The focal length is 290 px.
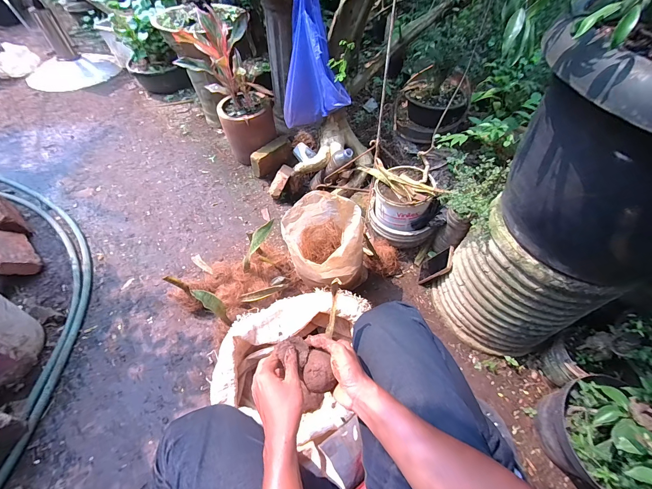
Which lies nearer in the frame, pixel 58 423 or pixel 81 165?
pixel 58 423

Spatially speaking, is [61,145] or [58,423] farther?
[61,145]

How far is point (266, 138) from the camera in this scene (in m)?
1.262

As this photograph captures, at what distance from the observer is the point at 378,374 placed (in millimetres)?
510

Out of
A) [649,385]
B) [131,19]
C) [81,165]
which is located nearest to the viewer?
[649,385]

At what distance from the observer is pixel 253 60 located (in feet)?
5.923

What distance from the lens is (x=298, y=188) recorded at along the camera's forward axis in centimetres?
129.2

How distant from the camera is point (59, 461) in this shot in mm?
684

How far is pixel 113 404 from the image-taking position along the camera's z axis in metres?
0.757

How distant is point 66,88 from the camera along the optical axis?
6.028 feet

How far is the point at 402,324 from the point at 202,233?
2.750ft

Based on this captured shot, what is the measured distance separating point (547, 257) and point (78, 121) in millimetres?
2189

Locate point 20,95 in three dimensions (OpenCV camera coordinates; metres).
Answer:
(-1.867, -0.909, 1.785)

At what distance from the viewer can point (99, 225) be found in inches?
44.49

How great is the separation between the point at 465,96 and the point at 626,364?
3.223 feet

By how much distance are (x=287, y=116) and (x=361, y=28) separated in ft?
1.286

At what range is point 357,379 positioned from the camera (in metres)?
0.453

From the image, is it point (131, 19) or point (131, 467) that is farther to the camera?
point (131, 19)

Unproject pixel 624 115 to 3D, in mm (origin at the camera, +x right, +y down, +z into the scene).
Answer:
(320, -139, 308)

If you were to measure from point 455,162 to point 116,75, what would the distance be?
232.8 centimetres

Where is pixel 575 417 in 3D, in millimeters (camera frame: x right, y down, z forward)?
(558, 385, 642)

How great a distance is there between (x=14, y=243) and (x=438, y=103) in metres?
1.584

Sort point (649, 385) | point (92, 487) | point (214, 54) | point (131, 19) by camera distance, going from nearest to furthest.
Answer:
point (649, 385) → point (92, 487) → point (214, 54) → point (131, 19)
